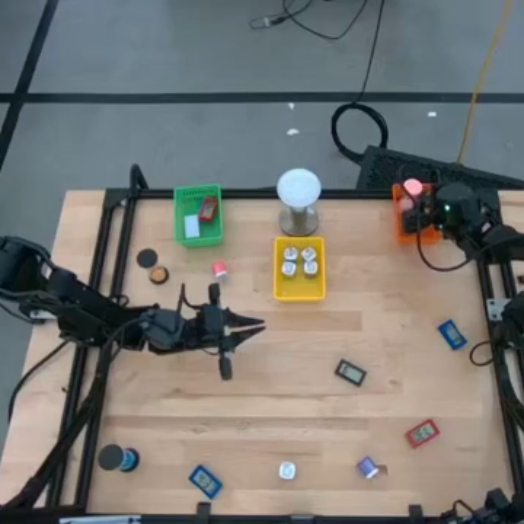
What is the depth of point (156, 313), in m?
0.786
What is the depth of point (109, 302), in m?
0.788
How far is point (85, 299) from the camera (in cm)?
74.2
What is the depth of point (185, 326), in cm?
85.8
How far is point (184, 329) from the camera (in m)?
0.854
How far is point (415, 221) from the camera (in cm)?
100.1
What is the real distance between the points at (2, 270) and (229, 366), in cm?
39.2
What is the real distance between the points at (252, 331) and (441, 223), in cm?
45.2
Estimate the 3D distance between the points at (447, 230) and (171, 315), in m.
0.572
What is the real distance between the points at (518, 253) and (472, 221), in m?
0.110
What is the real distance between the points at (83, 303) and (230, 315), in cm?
25.9
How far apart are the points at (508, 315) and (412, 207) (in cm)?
29.2
